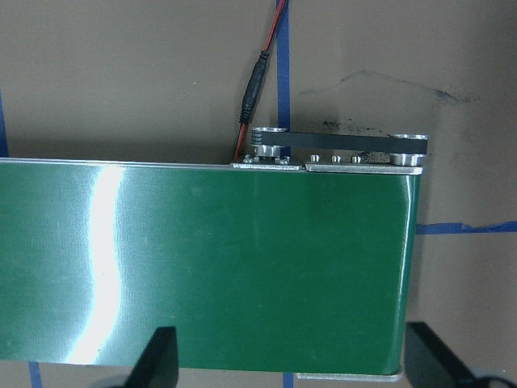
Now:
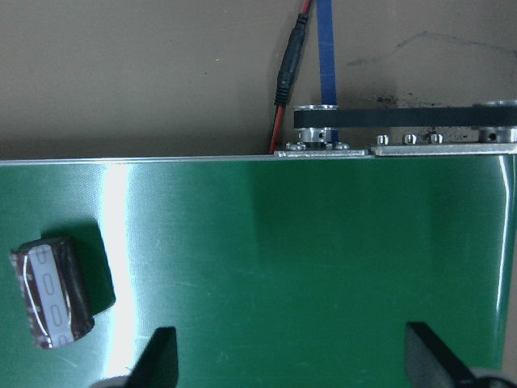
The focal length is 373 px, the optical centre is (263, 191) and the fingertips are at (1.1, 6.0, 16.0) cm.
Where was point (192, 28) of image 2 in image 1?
[175, 56]
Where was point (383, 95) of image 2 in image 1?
[328, 119]
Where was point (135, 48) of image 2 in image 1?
[126, 69]
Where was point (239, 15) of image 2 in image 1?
[213, 48]
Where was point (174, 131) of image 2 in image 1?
[157, 139]
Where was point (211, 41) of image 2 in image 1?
[189, 68]
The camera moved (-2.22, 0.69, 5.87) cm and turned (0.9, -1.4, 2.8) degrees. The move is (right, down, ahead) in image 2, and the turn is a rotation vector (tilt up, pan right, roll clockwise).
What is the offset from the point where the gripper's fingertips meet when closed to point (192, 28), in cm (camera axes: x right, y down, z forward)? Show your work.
Same point in image 1: (175, 56)
Lens distortion: small
Without the rotation = (175, 56) rotated by (-0.9, 1.4, -2.8) degrees = (179, 68)
Disparity in y = 68 - 28 = 40 px
Pixels from centre = 68 - 191 = -123 px
Depth = (focal length * move down - pixels from centre * move ahead) / disparity = (373 * 0.69 - (-123) * 5.87) / 40 = (257.37 - (-722.01)) / 40 = 979.38 / 40 = 24.5 cm
Right of the camera = (x - centre x) * depth / focal length = (192 - 263) * 24.5 / 373 = -4.7 cm
Down from the camera = (y - centre y) * depth / focal length = (28 - 191) * 24.5 / 373 = -10.7 cm
From the fingertips = (right, down, depth) - fingertips = (-4.7, -10.7, 24.5) - (1.1, 6.0, 16.0) = (-5.8, -16.7, 8.5) cm
Between the fingers? no
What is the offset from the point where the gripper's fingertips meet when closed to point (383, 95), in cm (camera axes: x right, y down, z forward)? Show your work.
Same point in image 1: (328, 119)
Lens distortion: small
Without the rotation = (328, 119) rotated by (-0.9, 1.4, -2.8) degrees = (334, 121)
Disparity in x = 334 - 383 = -49 px
Pixels from centre = 334 - 263 = 71 px
Depth = (focal length * move right - pixels from centre * move ahead) / disparity = (373 * (-2.22) - 71 * 5.87) / (-49) = (-828.06 - 416.77) / (-49) = -1244.83 / (-49) = 25.4 cm
Right of the camera = (x - centre x) * depth / focal length = (383 - 263) * 25.4 / 373 = 8.2 cm
Down from the camera = (y - centre y) * depth / focal length = (95 - 191) * 25.4 / 373 = -6.5 cm
From the fingertips = (right, down, depth) - fingertips = (8.2, -6.5, 25.4) - (1.1, 6.0, 16.0) = (7.1, -12.5, 9.4) cm
Between the fingers? no
